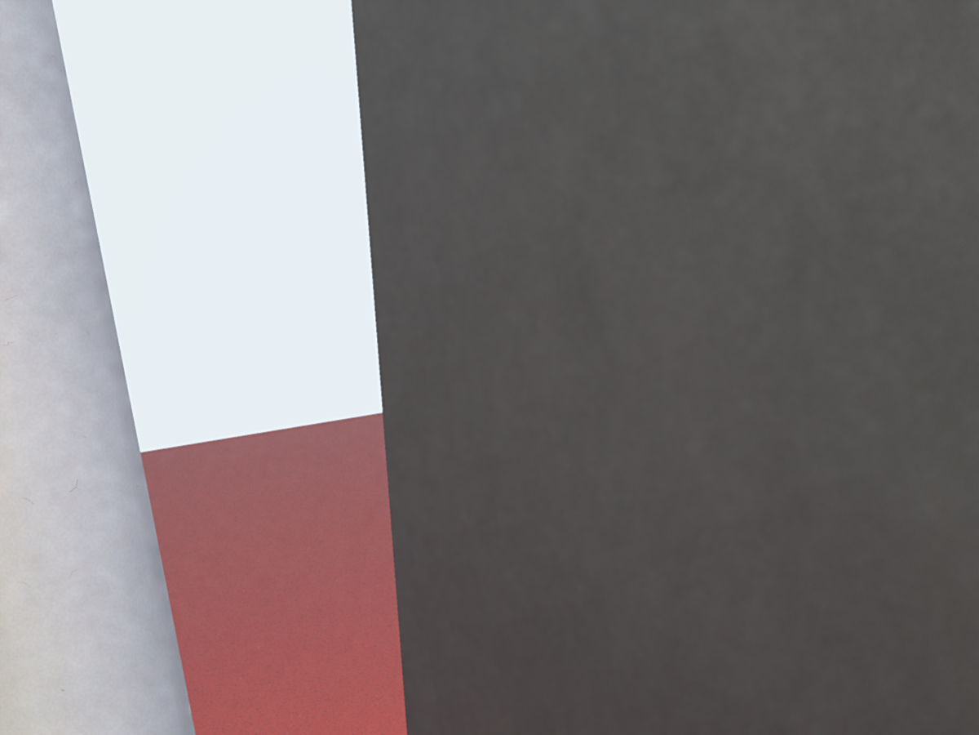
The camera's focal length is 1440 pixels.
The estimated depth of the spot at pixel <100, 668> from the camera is 359 millimetres.
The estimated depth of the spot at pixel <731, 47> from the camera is 581 millimetres.
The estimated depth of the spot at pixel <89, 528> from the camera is 358 millimetres.
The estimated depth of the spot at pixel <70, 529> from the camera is 356 millimetres.
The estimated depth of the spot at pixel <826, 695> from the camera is 584 millimetres.
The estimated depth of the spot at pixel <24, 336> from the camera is 350 millimetres.
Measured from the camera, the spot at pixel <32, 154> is 352 millimetres away.
